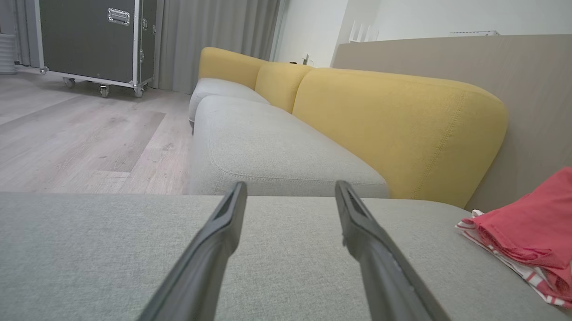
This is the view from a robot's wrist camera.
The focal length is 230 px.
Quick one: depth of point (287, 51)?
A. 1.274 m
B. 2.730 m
B
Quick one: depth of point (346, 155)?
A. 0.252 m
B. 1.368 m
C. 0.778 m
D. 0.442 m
C
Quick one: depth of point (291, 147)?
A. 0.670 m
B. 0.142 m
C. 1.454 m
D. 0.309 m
A
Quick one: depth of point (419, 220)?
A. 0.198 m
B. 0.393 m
B
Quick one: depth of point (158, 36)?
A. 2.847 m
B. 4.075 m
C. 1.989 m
A
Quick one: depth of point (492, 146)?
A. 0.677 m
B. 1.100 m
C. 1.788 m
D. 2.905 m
A
